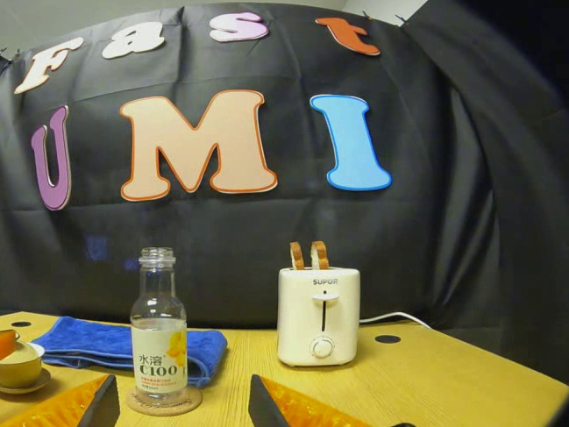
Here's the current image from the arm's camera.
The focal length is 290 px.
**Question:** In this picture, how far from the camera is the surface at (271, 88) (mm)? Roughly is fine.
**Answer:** 688 mm

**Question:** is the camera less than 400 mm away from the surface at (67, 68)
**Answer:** nope

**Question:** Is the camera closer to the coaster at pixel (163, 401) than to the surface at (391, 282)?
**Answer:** yep

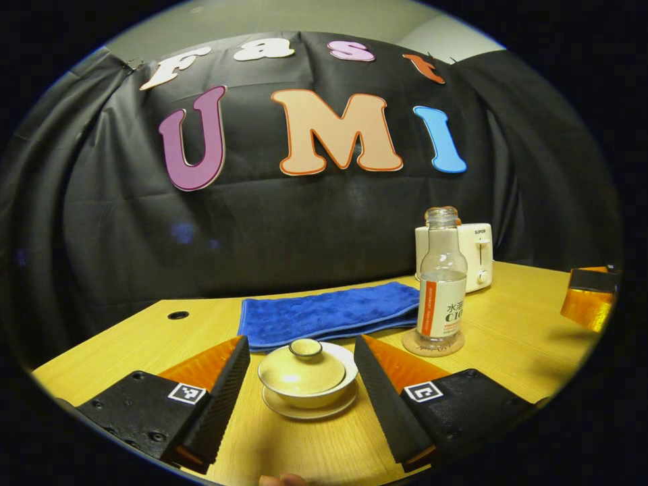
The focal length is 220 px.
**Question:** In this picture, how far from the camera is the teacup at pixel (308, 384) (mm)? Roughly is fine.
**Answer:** 123 mm

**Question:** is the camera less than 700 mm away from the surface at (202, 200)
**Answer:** yep

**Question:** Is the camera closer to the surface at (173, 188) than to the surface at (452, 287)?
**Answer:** nope

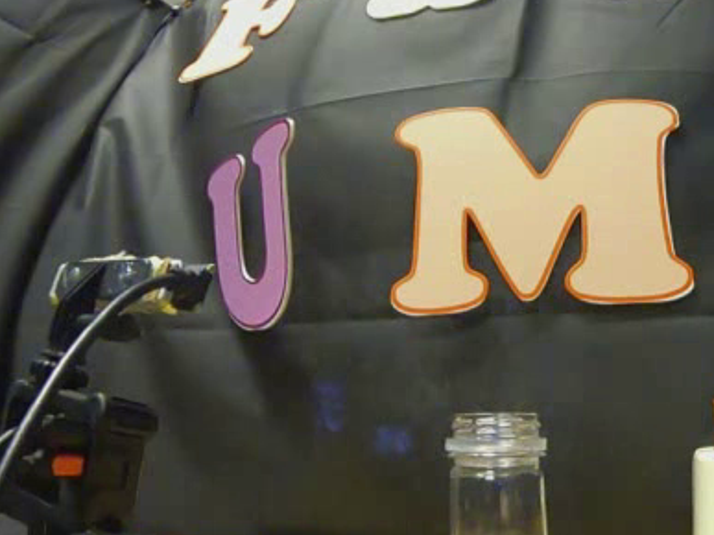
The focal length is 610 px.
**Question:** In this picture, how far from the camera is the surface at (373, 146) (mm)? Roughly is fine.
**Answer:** 854 mm

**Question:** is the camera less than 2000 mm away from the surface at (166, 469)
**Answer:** yep

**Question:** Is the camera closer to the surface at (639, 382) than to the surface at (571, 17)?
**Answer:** yep

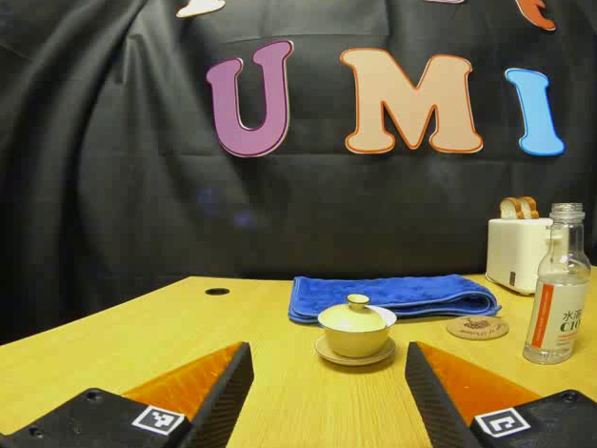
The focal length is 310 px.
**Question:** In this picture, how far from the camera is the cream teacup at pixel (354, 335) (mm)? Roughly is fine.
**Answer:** 272 mm

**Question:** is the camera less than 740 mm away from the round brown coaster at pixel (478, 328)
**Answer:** yep

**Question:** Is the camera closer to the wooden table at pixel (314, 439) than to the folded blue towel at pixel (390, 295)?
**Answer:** yep

